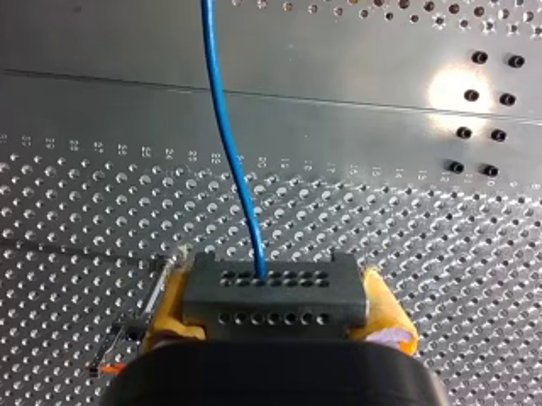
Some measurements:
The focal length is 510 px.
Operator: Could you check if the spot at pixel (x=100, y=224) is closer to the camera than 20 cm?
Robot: No
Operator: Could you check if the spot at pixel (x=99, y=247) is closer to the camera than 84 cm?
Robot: Yes
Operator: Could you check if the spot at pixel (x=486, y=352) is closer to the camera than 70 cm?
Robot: Yes
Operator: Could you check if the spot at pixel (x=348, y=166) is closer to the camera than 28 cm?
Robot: No
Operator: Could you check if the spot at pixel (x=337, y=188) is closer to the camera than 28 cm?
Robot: No
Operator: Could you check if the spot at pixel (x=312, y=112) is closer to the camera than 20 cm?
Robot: No
